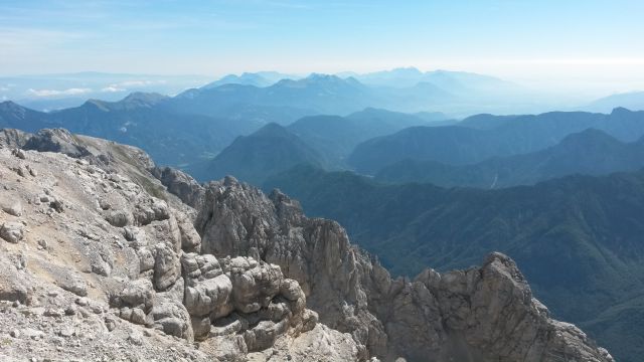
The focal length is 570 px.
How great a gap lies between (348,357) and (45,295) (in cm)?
2374

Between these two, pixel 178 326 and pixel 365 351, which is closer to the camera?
pixel 178 326

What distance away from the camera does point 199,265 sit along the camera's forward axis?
111 feet

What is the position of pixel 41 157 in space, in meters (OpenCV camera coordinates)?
(-17.99, -1.52, 36.44)

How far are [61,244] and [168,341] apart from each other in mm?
7933

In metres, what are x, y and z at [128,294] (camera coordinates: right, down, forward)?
(-9.08, 5.31, 26.61)

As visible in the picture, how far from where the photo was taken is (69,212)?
30.9m

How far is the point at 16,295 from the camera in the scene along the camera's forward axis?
2159cm

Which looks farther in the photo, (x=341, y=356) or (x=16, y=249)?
(x=341, y=356)

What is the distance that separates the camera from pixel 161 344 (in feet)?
79.4

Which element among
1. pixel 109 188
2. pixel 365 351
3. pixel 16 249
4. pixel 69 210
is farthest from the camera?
pixel 365 351

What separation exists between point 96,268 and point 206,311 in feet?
22.1

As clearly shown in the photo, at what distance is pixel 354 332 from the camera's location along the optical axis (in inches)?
3098

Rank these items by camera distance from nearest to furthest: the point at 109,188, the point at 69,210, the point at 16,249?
1. the point at 16,249
2. the point at 69,210
3. the point at 109,188

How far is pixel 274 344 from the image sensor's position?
35469 mm

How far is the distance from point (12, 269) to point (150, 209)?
14.6 meters

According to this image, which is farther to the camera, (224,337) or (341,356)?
(341,356)

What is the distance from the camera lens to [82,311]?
22688 millimetres

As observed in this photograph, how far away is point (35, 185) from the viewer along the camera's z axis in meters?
31.1

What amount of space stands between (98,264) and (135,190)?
1155 centimetres

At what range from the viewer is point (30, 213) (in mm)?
28516

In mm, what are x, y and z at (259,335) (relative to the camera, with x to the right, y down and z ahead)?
(-3806, 9346, 34344)

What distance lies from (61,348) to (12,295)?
11.6ft
